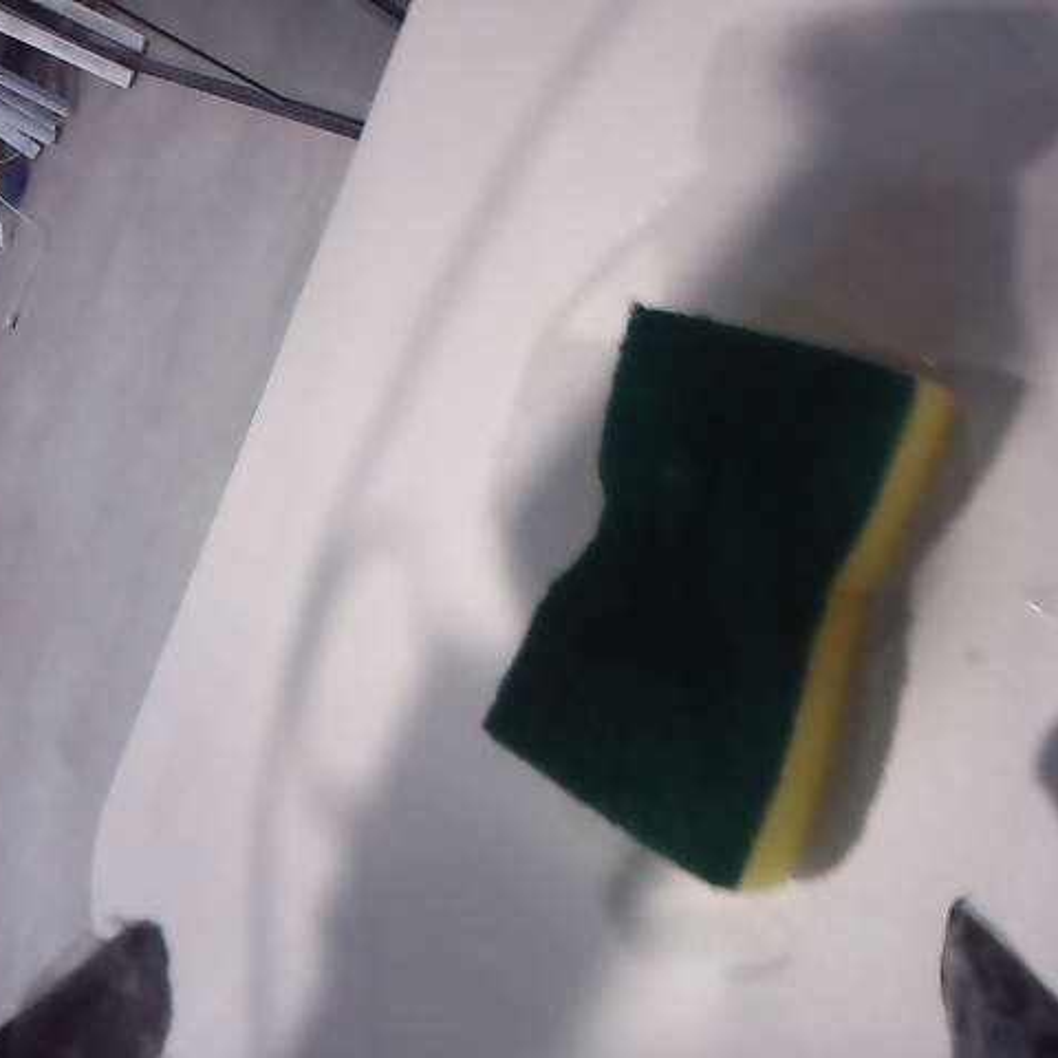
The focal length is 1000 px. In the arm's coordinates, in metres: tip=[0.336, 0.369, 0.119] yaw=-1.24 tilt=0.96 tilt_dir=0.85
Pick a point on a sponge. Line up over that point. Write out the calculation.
Sponge: pixel (717, 587)
Spot straight below the gripper: (968, 854)
Offset right in the picture: about -0.040 m
Offset up in the picture: about 0.050 m
Picture right, in the arm's axes = (cos(yaw), sin(yaw)) = (cos(-1.24), sin(-1.24)) = (0.325, -0.946)
Picture up, in the arm's axes = (-sin(yaw), cos(yaw)) = (0.946, 0.325)
Move = offset right * picture right + offset up * picture up = -0.040 * (0.325, -0.946) + 0.050 * (0.946, 0.325) = (0.034, 0.054) m
Target = tip + move = (0.336, 0.369) + (0.034, 0.054) = (0.370, 0.423) m
Length of the move = sqrt(0.034^2 + 0.054^2) = 0.064 m
Already lined up (within 0.02 m)? 0.064 >= 0.02, so no
